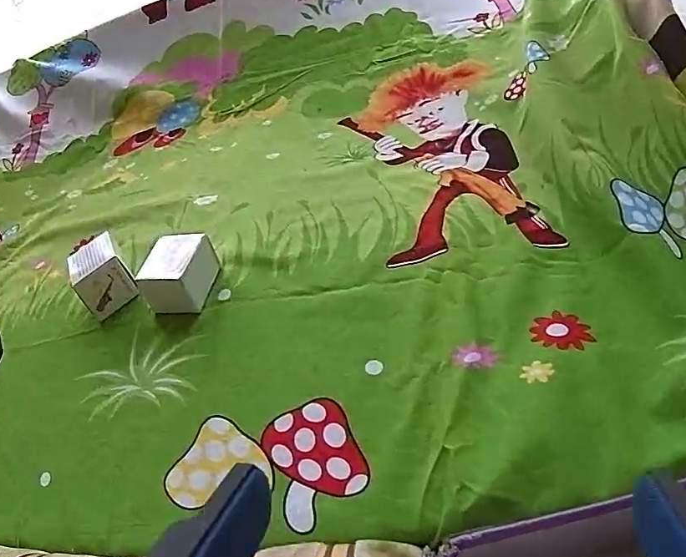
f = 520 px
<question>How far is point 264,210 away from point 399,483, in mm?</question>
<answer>Around 247 mm.</answer>
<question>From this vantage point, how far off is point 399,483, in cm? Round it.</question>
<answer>Around 23 cm.</answer>
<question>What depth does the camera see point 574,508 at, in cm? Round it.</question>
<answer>Around 20 cm.</answer>
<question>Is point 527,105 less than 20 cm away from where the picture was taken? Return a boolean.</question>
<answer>False</answer>
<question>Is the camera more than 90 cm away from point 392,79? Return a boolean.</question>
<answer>False</answer>
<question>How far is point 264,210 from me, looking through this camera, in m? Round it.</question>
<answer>Around 0.40 m.</answer>
